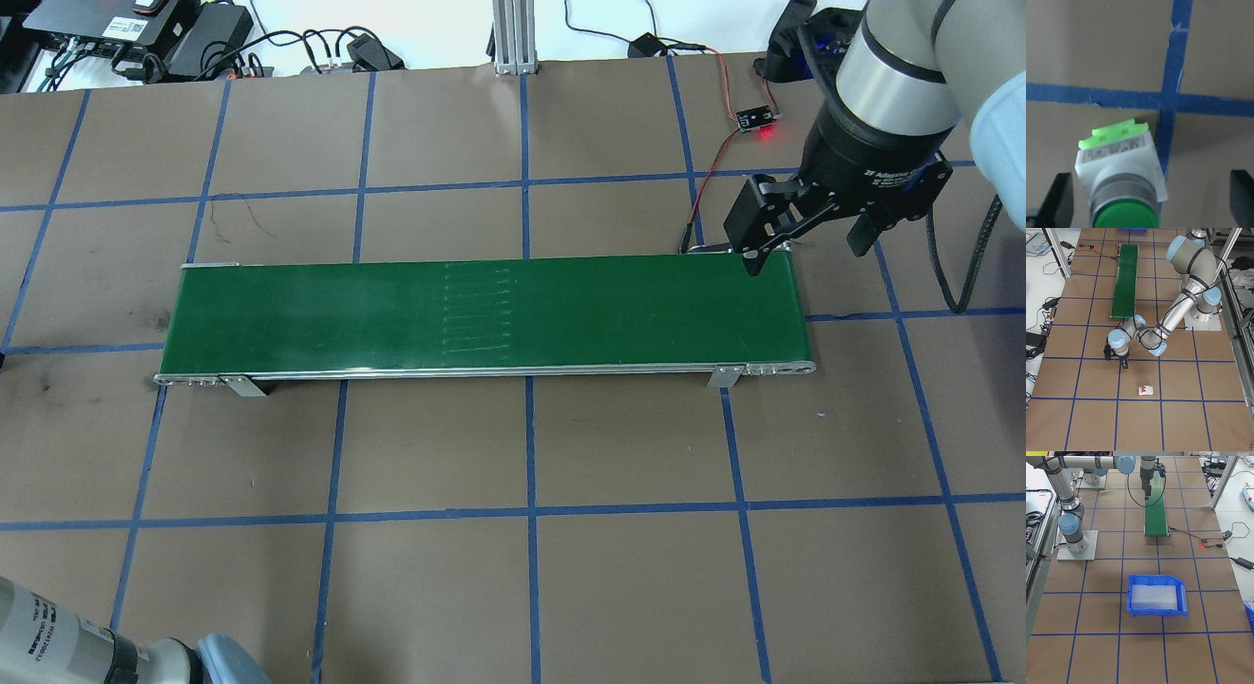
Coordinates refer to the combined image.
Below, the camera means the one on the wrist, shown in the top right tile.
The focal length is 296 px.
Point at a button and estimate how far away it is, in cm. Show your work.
Position in the image: (1120, 171)
Endpoints: (1086, 189), (1161, 169)
Span in pixels = sqrt((1161 - 1086)^2 + (189 - 169)^2) = 78 px
Actual span ≈ 3.5 cm
Depth = focal length * actual span / span in pixels = 296 * 3.5 / 78 = 13.3 cm
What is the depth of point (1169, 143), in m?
0.167
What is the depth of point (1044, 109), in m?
0.158
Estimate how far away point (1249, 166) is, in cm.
17.4
